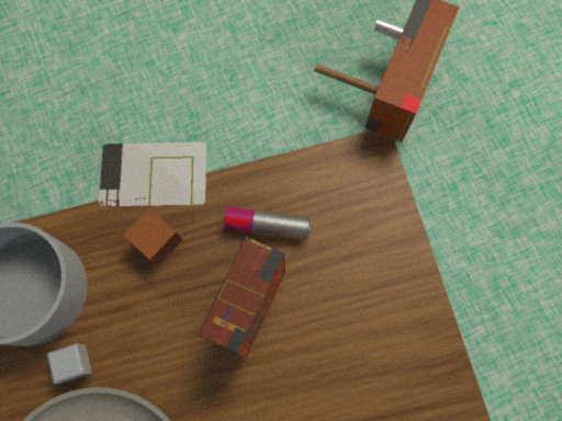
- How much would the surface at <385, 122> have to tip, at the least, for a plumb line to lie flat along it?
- 0 deg
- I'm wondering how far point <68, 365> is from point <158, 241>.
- 10.8cm
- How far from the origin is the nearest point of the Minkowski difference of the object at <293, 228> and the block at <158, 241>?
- 3.4cm
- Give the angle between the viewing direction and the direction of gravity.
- 15 deg
